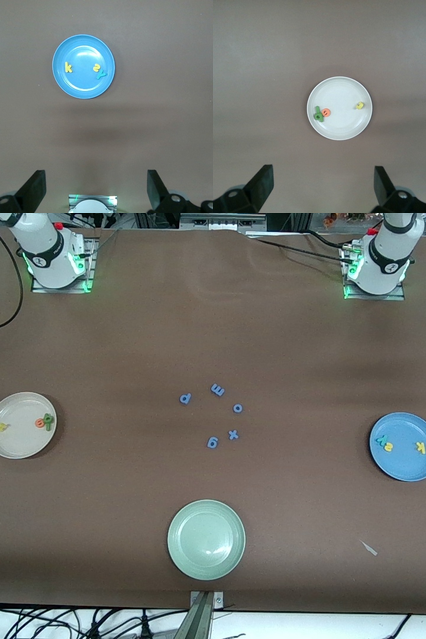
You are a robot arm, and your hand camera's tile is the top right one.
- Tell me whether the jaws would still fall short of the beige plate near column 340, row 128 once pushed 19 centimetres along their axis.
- Yes.
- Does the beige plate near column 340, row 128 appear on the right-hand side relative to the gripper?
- Yes.
